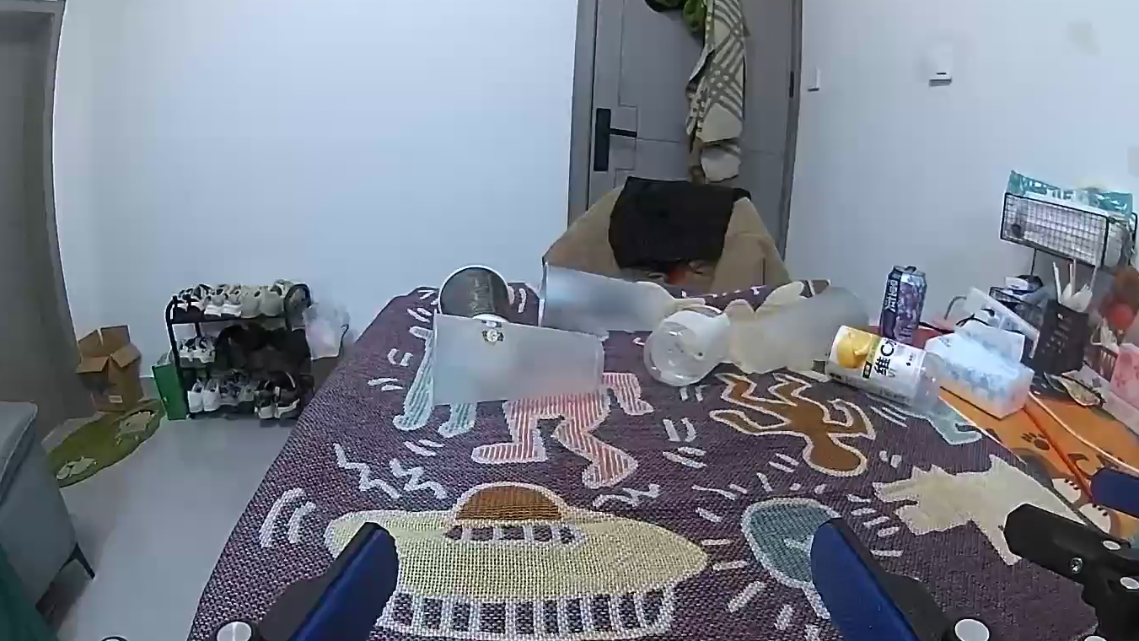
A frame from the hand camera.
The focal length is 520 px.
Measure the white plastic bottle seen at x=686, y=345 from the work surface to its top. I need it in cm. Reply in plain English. Its top is 6.1 cm up.
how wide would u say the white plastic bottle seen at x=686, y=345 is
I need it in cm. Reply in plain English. Close to 6.9 cm.
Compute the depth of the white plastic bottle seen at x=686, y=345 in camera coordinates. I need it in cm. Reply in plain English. Somewhere near 49.4 cm.
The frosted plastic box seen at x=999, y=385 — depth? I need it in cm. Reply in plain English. Looks like 47.7 cm.
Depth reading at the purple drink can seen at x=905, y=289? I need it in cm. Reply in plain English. 66.7 cm or so.
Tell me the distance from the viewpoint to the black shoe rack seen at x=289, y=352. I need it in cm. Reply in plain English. I'd estimate 172.7 cm.
